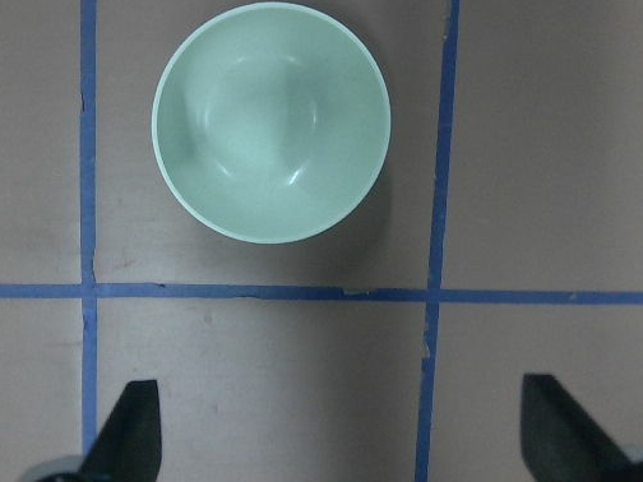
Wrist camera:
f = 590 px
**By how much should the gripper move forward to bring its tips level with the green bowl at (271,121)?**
24.3 cm

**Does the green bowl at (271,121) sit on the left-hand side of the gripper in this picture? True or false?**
true

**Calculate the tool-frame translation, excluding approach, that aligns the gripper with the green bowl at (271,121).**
left: 2.7 cm / up: 6.8 cm

